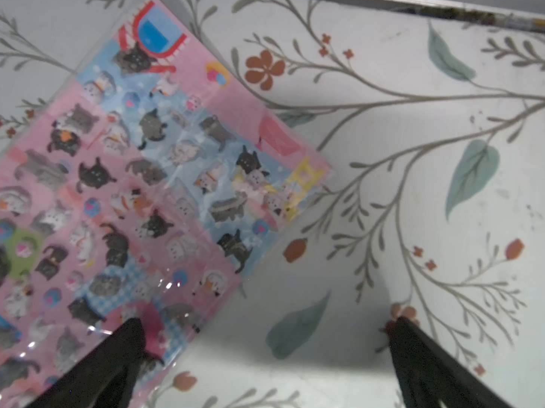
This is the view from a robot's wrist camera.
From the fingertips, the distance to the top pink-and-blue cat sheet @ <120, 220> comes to 69 millimetres.
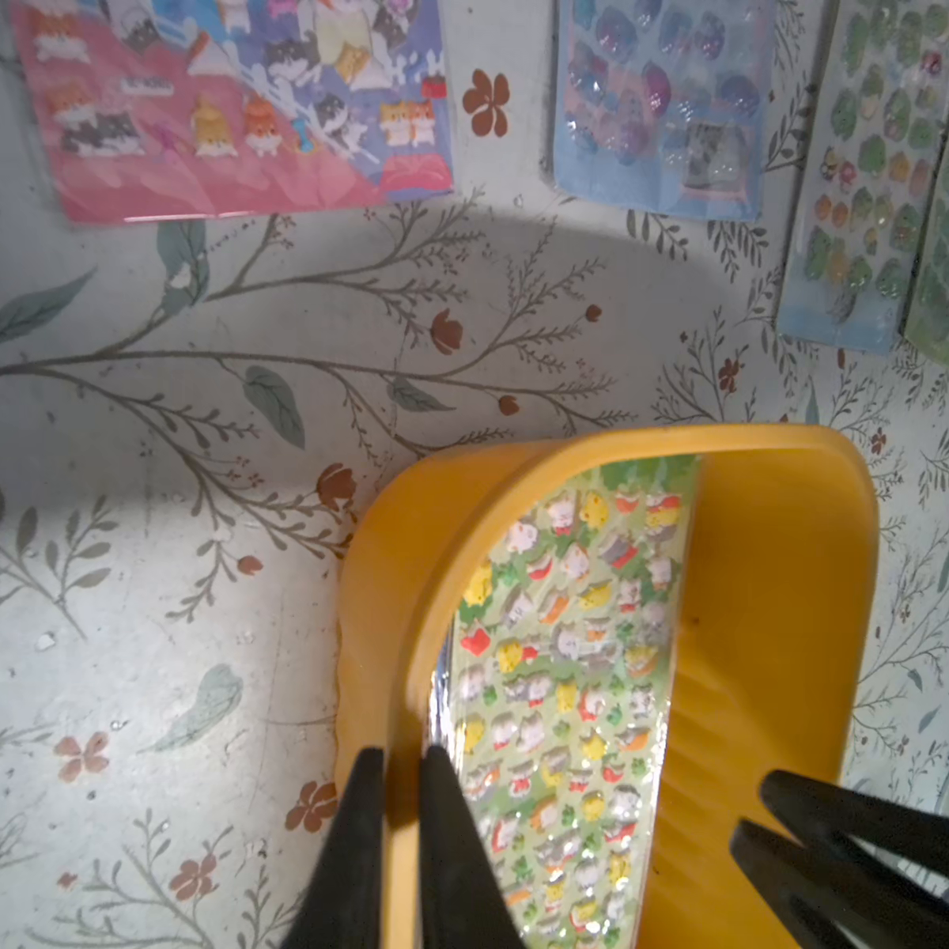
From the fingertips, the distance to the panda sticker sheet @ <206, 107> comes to 136 millimetres.
